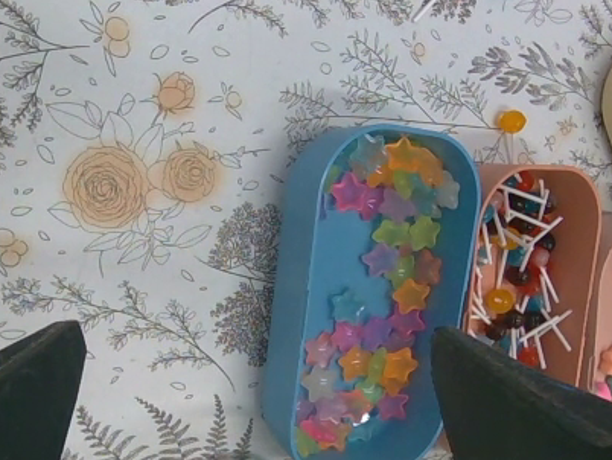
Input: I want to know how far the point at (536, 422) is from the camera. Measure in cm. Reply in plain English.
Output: It's roughly 10 centimeters from the lens.
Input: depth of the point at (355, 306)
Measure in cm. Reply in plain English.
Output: About 34 centimeters from the camera.
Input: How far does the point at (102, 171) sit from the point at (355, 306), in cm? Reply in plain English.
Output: Looks like 16 centimeters.
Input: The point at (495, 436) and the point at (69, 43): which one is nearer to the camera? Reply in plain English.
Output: The point at (495, 436) is nearer.
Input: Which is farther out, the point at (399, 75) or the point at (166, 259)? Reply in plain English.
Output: Farther: the point at (399, 75)
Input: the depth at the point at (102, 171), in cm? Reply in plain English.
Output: I'd say 27 centimeters.
